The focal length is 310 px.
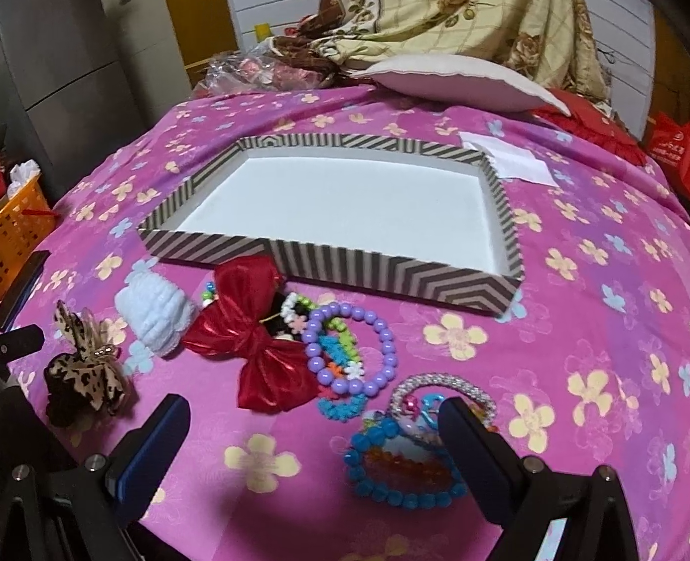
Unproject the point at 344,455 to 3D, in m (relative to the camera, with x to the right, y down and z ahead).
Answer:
(0.002, 0.094, 0.146)

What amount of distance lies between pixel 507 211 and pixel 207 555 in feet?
1.10

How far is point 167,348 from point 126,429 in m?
0.07

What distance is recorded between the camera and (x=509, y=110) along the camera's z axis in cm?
50.9

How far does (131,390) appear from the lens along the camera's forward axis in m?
0.18

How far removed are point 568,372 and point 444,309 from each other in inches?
4.45

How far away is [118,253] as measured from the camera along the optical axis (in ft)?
0.98

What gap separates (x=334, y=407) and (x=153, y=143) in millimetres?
739

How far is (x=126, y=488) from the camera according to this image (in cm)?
4.9

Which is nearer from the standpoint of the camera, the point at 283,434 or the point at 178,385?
the point at 283,434

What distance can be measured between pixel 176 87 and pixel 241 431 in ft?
5.87

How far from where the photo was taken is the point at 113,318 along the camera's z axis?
0.23 meters

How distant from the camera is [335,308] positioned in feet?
0.69

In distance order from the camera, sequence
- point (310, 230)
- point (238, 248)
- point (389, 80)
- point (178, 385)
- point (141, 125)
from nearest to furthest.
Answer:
point (178, 385) < point (238, 248) < point (310, 230) < point (389, 80) < point (141, 125)

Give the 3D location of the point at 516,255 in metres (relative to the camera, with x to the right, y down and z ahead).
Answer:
(0.126, -0.021, 0.198)

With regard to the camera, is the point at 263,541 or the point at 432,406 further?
the point at 432,406

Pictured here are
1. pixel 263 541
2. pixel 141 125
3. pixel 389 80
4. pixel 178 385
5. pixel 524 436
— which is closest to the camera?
pixel 263 541

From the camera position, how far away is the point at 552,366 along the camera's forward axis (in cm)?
18.0

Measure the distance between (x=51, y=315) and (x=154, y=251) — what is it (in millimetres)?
180

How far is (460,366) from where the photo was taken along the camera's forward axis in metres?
0.19

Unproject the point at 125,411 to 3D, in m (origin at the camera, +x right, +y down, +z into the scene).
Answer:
(-0.164, 0.096, 0.169)

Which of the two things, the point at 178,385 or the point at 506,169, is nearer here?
the point at 178,385

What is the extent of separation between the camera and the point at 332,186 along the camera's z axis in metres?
0.34
